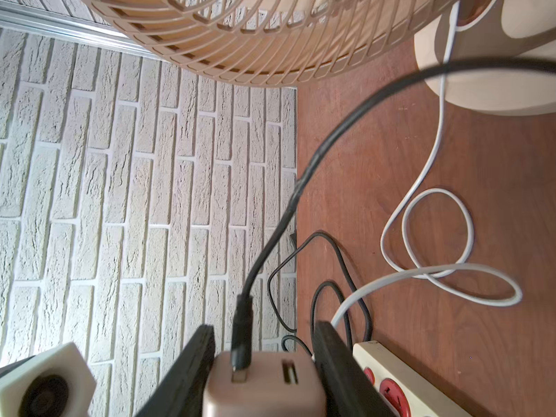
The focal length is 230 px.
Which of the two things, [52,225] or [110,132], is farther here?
[110,132]

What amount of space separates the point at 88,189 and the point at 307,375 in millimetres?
570

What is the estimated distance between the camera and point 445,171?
0.225 metres

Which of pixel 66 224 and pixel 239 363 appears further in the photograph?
pixel 66 224

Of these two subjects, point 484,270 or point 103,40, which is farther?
point 103,40

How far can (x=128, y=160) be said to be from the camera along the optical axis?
494 millimetres

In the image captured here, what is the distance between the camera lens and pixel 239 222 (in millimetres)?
565

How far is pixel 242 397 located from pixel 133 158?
0.556m

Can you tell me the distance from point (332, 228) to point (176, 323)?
38.9 centimetres

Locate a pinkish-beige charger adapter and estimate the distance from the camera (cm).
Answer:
[265, 393], 6.2 cm

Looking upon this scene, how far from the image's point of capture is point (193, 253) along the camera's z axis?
0.526m

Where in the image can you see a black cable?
[304, 181]

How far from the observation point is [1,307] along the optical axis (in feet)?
1.339

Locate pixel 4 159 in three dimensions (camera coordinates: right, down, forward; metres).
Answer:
(-0.535, -0.089, 0.425)

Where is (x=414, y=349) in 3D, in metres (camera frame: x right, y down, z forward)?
(0.139, 0.135, 0.250)

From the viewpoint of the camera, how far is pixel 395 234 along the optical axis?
27.8 centimetres

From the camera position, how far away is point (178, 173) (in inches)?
20.70

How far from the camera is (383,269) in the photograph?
294mm

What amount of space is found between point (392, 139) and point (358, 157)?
0.211ft
